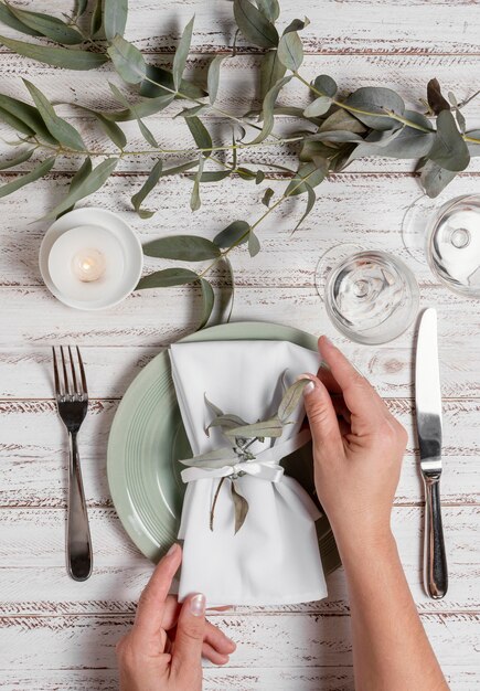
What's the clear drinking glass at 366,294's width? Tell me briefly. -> 74 millimeters, roughly.
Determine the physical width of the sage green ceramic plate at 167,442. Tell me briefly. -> 200 millimeters, roughly.
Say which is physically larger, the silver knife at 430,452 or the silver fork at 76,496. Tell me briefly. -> The silver knife.
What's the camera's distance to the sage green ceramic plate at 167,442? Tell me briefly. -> 884 millimeters from the camera.
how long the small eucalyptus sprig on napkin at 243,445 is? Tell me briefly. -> About 133 millimeters, I think.
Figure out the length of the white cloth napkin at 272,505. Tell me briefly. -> 207 millimeters or so.
